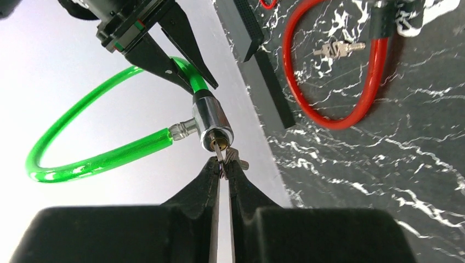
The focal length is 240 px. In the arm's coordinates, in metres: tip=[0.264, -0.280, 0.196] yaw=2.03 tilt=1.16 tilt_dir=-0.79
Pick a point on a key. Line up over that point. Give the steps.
Key: at (219, 149)
Where the gripper would land: (443, 66)
Error right in the picture ≈ -0.007 m
Error up in the picture ≈ 0.006 m, after correcting for the viewing angle (in raw pixels, the point is below the landing spot)
Picture right, in the arm's axes = (cos(yaw), sin(yaw)) = (cos(2.03), sin(2.03)) = (-0.443, 0.896)
Picture up, in the arm's axes = (-sin(yaw), cos(yaw)) = (-0.896, -0.443)
Move = error right * picture right + error up * picture up = -0.007 * (-0.443, 0.896) + 0.006 * (-0.896, -0.443) = (-0.002, -0.009) m
Target = tip + move = (0.264, -0.280) + (-0.002, -0.009) = (0.262, -0.289) m
Distance to move = sqrt((-0.002)^2 + (-0.009)^2) = 0.009 m
Lined up already (within 0.02 m)? 0.009 < 0.02, so yes
